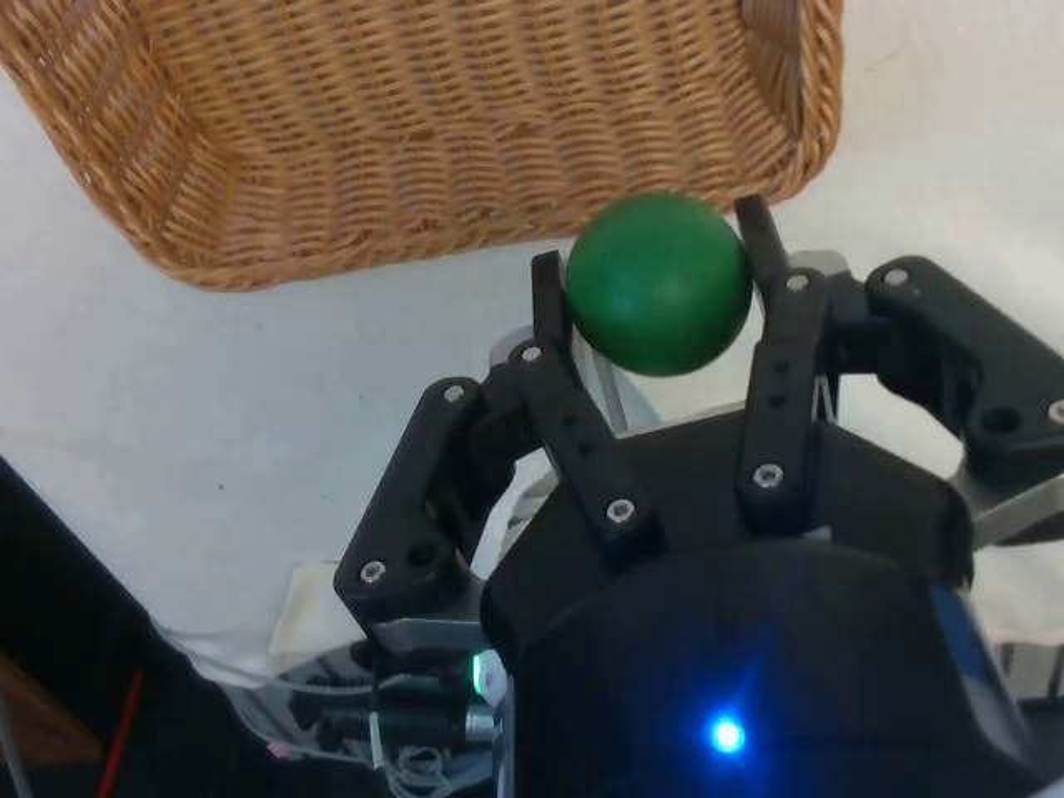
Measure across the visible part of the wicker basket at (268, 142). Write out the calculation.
True span ≈ 29.8 cm
Edges: (55, 144), (833, 144)
Span in the image = 833 - 55 = 778 px
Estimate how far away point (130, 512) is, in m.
0.669
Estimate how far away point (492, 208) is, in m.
0.425
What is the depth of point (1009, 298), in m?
0.509
